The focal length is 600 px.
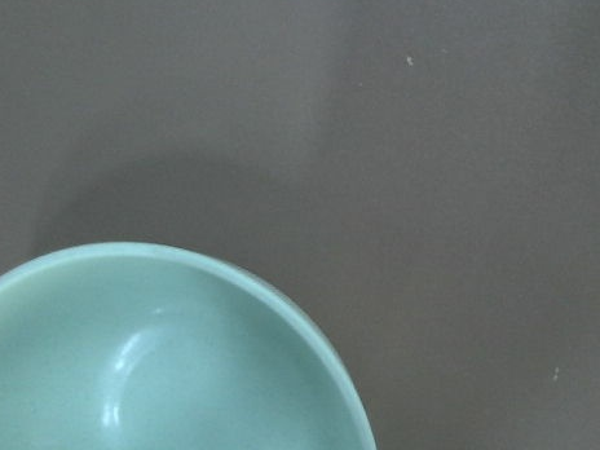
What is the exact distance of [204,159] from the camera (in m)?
0.212

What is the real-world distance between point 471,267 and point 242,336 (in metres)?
0.081

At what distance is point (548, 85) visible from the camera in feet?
0.629

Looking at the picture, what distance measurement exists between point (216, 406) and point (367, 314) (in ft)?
0.196

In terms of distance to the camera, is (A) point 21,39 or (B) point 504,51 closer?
(B) point 504,51

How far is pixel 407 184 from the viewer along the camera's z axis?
0.202 metres

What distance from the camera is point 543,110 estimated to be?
193 millimetres

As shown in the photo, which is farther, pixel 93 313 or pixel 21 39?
pixel 21 39

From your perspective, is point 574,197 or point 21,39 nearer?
point 574,197

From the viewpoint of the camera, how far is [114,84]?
0.706 feet

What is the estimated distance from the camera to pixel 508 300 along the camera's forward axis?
7.89 inches

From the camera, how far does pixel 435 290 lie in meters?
0.204

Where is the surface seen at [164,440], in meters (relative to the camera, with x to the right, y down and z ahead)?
(-0.046, 0.073, 0.213)

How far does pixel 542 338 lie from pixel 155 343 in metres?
0.131

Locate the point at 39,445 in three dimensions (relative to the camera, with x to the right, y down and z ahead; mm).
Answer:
(-84, 71, 204)

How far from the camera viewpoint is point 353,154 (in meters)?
0.204

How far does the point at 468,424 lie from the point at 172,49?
16.6cm

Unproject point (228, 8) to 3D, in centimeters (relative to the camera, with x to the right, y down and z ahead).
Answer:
(-2.5, -7.5, 20.6)

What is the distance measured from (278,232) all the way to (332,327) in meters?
0.038

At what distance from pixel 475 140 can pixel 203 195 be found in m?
0.096

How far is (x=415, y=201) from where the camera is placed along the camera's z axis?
0.202 metres
